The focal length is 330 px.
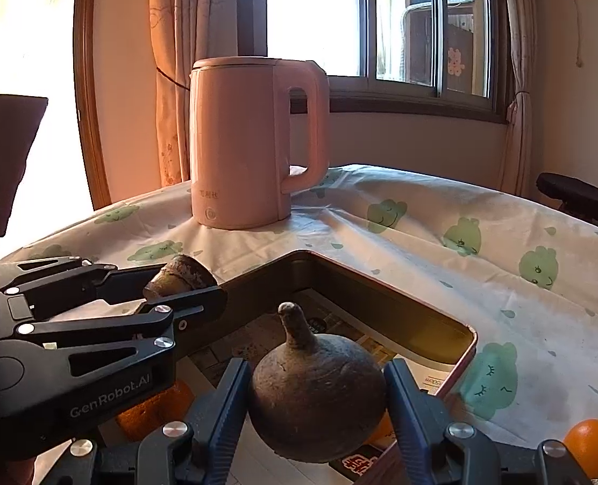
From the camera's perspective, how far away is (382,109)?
4.397 ft

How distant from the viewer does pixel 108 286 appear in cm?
15.4

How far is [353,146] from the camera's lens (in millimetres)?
1340

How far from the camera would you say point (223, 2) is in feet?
2.667

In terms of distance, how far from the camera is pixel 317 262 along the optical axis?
0.811ft

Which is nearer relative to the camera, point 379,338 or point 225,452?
point 225,452

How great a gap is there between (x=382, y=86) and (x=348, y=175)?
45.67 inches

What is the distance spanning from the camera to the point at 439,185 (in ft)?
1.230

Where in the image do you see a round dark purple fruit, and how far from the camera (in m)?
(317, 402), 0.088 m

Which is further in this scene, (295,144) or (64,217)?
(295,144)

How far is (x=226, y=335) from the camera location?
22.9 cm

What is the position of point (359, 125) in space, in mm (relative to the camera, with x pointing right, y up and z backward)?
(248, 499, -1319)

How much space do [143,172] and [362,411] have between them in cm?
105.7

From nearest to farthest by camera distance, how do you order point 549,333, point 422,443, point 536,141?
point 422,443
point 549,333
point 536,141

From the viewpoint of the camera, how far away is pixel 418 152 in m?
1.534

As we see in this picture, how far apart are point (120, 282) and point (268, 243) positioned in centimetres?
21.7

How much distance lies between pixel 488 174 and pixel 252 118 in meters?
2.020

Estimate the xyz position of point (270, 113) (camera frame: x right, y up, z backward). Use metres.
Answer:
(-0.034, 0.152, -0.366)
